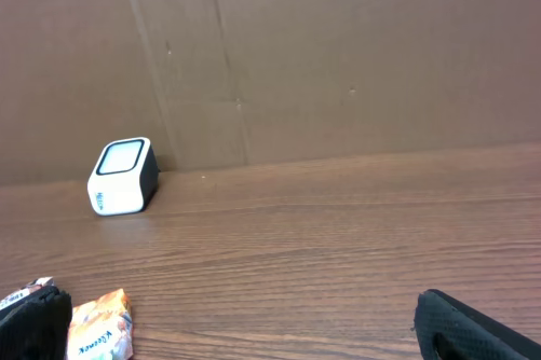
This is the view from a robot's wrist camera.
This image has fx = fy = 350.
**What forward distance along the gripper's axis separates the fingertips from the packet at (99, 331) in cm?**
roughly 14.7 centimetres

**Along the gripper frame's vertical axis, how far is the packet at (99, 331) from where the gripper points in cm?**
17.7 centimetres down

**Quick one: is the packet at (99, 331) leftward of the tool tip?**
yes

